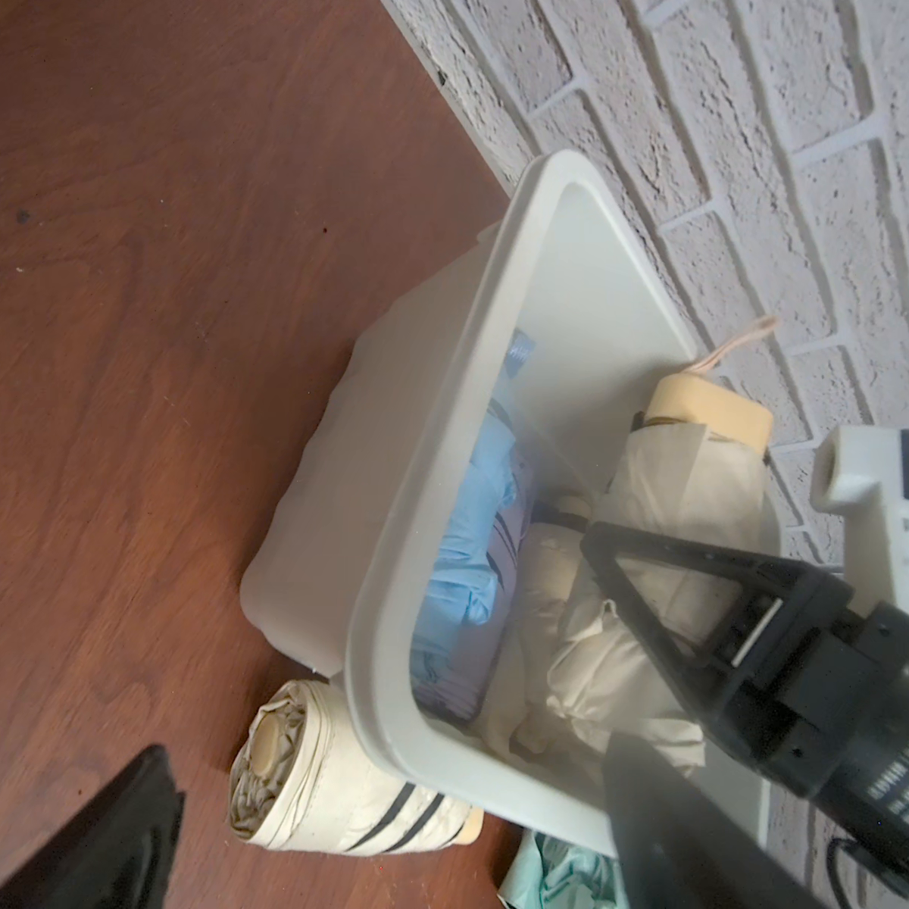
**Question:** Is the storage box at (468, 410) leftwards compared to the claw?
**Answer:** no

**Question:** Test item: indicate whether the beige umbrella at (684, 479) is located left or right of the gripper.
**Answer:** right

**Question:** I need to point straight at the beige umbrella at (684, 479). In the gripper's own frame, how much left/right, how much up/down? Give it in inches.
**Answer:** right: 5.3, down: 0.9

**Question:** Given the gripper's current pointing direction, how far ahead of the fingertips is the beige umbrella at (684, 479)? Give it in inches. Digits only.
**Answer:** 5.9

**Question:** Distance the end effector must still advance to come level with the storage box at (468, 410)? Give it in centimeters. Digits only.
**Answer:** 7.3

